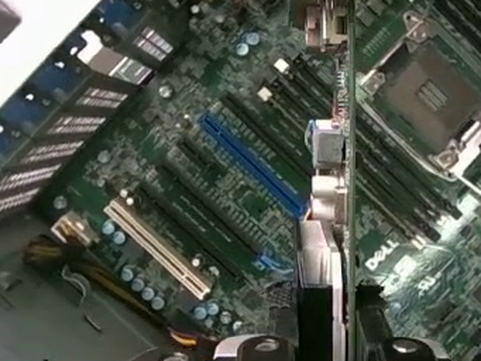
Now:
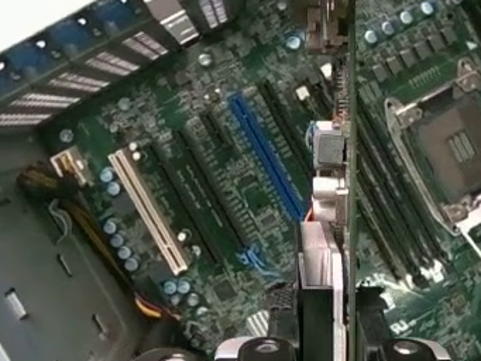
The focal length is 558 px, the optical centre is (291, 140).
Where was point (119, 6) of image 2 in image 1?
[58, 72]
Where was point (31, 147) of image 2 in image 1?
[30, 224]
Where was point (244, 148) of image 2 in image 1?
[228, 162]
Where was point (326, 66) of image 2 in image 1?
[279, 62]
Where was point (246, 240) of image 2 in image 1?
[257, 247]
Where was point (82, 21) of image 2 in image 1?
[29, 97]
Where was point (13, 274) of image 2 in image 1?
[43, 346]
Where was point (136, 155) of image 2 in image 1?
[129, 201]
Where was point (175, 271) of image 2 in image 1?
[200, 296]
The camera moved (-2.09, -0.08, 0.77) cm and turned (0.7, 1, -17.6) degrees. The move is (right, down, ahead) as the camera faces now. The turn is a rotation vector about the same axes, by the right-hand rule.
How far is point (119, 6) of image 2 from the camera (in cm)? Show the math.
Match in image 1: (58, 72)
Lens distortion: small
Corrected for the turn = (58, 72) rotated by (-0.7, -1, 17.6) degrees = (78, 9)
Disparity in x = 78 - 119 = -41 px
Pixels from centre = 78 - 291 = -213 px
Depth = (focal length * move right - pixels from centre * move ahead) / disparity = (558 * (-2.09) - (-213) * 0.77) / (-41) = (-1166.22 - (-164.01)) / (-41) = -1002.21 / (-41) = 24.4 cm
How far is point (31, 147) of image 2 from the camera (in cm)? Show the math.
Match in image 1: (30, 224)
Lens distortion: small
Corrected for the turn = (30, 224) rotated by (-0.7, -1, 17.6) degrees = (3, 146)
Disparity in x = 3 - 31 = -28 px
Pixels from centre = 3 - 291 = -288 px
Depth = (focal length * move right - pixels from centre * move ahead) / disparity = (558 * (-2.09) - (-288) * 0.77) / (-28) = (-1166.22 - (-221.76)) / (-28) = -944.46 / (-28) = 33.7 cm
